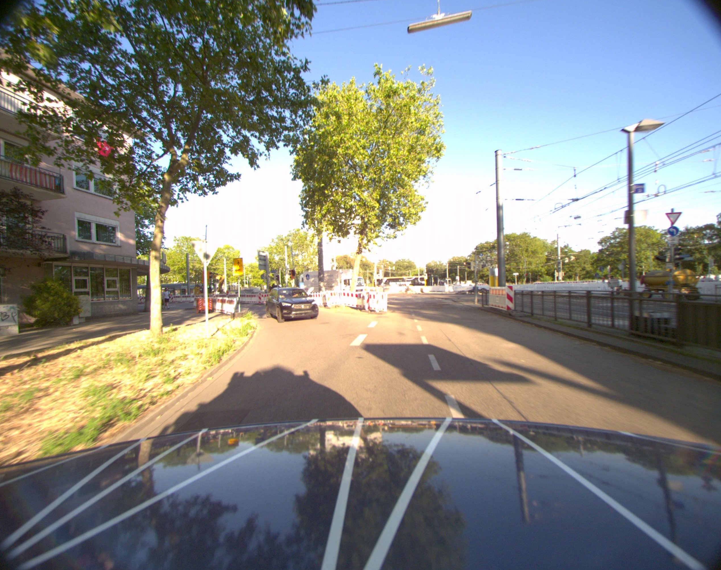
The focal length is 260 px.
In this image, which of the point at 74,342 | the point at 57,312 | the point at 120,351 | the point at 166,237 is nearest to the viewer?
the point at 120,351

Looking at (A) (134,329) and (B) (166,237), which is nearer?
(A) (134,329)

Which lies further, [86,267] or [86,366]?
[86,267]

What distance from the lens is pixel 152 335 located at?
9.19 meters

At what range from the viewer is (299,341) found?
8.09 meters

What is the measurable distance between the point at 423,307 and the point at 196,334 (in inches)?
490

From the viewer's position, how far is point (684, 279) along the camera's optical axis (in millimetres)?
15660

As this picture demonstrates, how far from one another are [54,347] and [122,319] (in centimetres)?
803

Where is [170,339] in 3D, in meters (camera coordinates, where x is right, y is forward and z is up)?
(-5.67, 7.78, -1.62)

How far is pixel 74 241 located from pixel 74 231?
0.50 meters

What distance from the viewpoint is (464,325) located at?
9.46 meters

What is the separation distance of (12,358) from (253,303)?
21.8 m

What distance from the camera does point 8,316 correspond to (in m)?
9.17

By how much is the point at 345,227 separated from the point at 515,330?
42.5 ft

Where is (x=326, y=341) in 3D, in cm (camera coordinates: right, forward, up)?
(-102, 793, -173)

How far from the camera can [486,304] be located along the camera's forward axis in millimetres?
14378

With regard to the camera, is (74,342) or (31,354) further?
(74,342)

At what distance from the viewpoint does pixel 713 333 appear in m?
3.93

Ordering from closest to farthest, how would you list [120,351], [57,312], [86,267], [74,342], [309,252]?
1. [120,351]
2. [74,342]
3. [57,312]
4. [86,267]
5. [309,252]

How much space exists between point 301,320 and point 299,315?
6.95 ft

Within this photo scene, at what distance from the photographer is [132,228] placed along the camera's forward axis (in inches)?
661

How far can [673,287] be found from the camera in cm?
1591

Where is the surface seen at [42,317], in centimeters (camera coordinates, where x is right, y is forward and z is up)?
(-1310, 1077, -132)
